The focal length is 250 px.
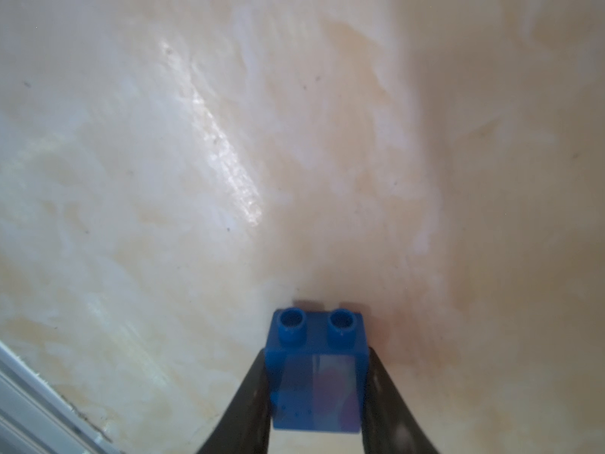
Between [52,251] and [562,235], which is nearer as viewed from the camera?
[562,235]

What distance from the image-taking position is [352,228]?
0.077 meters

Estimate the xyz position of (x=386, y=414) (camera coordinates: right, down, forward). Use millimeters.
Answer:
(21, 43, 63)

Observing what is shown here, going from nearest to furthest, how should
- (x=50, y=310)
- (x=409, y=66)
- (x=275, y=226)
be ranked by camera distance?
(x=409, y=66) → (x=275, y=226) → (x=50, y=310)

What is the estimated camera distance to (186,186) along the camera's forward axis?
0.254 ft

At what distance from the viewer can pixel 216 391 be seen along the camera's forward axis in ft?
0.380

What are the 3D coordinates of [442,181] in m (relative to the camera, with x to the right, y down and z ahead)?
(0.039, -0.012, 0.068)

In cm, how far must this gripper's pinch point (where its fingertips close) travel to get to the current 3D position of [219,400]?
5.2

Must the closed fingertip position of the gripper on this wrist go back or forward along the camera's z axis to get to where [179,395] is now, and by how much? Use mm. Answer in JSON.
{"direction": "forward", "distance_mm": 24}

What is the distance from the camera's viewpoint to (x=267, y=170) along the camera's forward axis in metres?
0.072

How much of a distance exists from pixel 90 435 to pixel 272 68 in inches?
7.39

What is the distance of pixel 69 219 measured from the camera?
87mm

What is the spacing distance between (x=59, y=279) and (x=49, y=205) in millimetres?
28

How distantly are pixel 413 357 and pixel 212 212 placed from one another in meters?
0.087

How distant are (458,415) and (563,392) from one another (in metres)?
0.040

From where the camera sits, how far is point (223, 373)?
0.363ft

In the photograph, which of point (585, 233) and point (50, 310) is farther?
point (50, 310)

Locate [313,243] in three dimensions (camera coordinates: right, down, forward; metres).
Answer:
(0.004, 0.005, 0.080)

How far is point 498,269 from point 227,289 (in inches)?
3.50

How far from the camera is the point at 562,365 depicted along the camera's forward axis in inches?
3.54

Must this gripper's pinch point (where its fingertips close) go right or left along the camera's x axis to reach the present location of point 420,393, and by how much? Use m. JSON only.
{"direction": "right", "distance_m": 0.044}

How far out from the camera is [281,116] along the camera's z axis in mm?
66

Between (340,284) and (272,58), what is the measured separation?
65 mm

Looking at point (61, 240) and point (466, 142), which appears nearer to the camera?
point (466, 142)

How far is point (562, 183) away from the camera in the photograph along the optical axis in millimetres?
65

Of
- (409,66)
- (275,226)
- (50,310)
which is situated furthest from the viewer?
(50,310)

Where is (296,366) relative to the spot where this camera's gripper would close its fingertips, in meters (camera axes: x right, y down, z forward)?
(-0.005, -0.007, -0.016)
